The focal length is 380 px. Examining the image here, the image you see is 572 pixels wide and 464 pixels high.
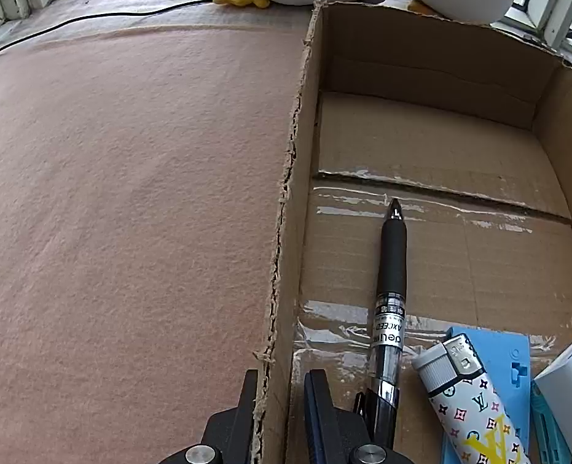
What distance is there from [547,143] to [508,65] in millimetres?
59

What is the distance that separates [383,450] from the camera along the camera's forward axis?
7.5 cm

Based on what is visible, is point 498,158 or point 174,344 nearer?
point 174,344

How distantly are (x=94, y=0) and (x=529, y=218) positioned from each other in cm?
51.8

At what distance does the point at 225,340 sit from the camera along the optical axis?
13.9 cm

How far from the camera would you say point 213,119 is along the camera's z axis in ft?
0.70

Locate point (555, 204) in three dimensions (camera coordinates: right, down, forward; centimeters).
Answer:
(15.8, -2.1, 18.1)

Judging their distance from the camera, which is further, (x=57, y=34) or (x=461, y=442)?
(x=57, y=34)

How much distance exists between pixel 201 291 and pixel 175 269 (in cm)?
1.6

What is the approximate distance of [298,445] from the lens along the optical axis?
115 millimetres

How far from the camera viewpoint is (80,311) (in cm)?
14.2

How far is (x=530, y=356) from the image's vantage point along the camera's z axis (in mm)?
133

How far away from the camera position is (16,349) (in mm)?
129

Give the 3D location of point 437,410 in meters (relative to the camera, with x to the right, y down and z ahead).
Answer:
(0.051, 0.058, 0.107)

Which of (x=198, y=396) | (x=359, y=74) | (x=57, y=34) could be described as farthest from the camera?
(x=57, y=34)

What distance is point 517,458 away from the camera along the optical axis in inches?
3.59

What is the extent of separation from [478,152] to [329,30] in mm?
112

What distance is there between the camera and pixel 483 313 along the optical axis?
14.5 cm

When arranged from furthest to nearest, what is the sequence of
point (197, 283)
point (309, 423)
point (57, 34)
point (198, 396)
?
point (57, 34) → point (197, 283) → point (198, 396) → point (309, 423)

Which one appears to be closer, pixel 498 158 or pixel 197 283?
pixel 197 283

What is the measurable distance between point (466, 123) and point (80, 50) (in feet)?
1.06

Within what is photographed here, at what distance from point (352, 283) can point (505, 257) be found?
3.20 inches

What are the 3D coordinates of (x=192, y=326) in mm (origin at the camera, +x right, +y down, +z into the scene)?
(-37, 36, 141)
